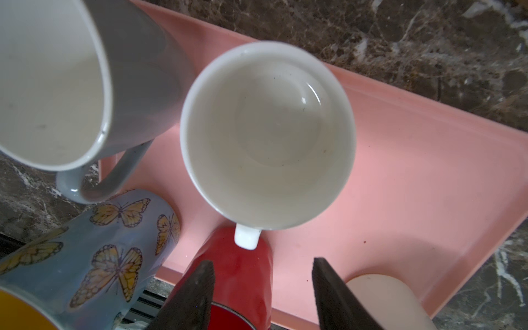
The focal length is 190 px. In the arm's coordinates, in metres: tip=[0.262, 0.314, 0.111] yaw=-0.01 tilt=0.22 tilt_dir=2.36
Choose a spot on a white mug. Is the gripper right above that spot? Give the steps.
White mug: pixel (268, 128)
Going straight down, the gripper lands at: (277, 186)
Gap right in the image: about -0.008 m
Gap up in the image: about 0.055 m
Image right, in the arm's axes = (cos(yaw), sin(yaw)) = (cos(-0.01), sin(-0.01)) = (1.000, -0.010)
Image up, in the arm's axes = (-sin(yaw), cos(yaw)) = (0.010, 1.000)
Move = gap right * image right + gap up * image up = -0.008 * (1.000, -0.010) + 0.055 * (0.010, 1.000) = (-0.007, 0.055) m
Target = tip + move = (0.262, 0.314) + (-0.007, 0.055) = (0.255, 0.369) m
Length of the move = sqrt((-0.007)^2 + 0.055^2) = 0.055 m
Lined up (within 0.02 m)? 0.055 >= 0.02, so no
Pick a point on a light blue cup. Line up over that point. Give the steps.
Light blue cup: pixel (81, 273)
Going straight down, the gripper lands at: (277, 186)
Gap right in the image: about -0.118 m
Gap up in the image: about -0.023 m
Image right, in the arm's axes = (cos(yaw), sin(yaw)) = (cos(-0.01), sin(-0.01)) = (1.000, -0.010)
Image up, in the arm's axes = (-sin(yaw), cos(yaw)) = (0.010, 1.000)
Move = gap right * image right + gap up * image up = -0.118 * (1.000, -0.010) + (-0.023) * (0.010, 1.000) = (-0.118, -0.022) m
Target = tip + move = (0.262, 0.314) + (-0.118, -0.022) = (0.144, 0.292) m
Length of the move = sqrt((-0.118)^2 + (-0.022)^2) = 0.120 m
Lined up to begin with (within 0.02 m)? 0.120 >= 0.02, so no
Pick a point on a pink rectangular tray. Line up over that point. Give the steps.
Pink rectangular tray: pixel (431, 203)
Going straight down, the gripper lands at: (277, 186)
Gap right in the image: about 0.142 m
Gap up in the image: about -0.008 m
Image right, in the arm's axes = (cos(yaw), sin(yaw)) = (cos(-0.01), sin(-0.01)) = (1.000, -0.010)
Image up, in the arm's axes = (-sin(yaw), cos(yaw)) = (0.010, 1.000)
Move = gap right * image right + gap up * image up = 0.142 * (1.000, -0.010) + (-0.008) * (0.010, 1.000) = (0.142, -0.009) m
Target = tip + move = (0.262, 0.314) + (0.142, -0.009) = (0.404, 0.305) m
Length of the move = sqrt(0.142^2 + (-0.009)^2) = 0.142 m
Lined up to begin with (within 0.02 m)? 0.142 >= 0.02, so no
